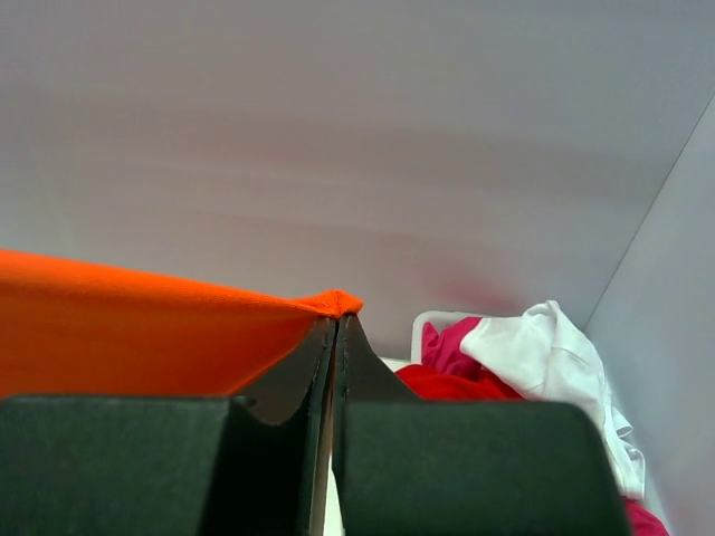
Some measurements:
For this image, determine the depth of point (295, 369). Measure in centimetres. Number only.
9.4

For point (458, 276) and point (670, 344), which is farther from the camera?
point (458, 276)

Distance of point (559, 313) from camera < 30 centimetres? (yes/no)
no

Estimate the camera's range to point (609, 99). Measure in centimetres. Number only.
46.8

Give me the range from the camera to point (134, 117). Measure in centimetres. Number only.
54.6

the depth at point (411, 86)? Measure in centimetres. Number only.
48.5

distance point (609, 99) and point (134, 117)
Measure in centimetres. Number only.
55.9

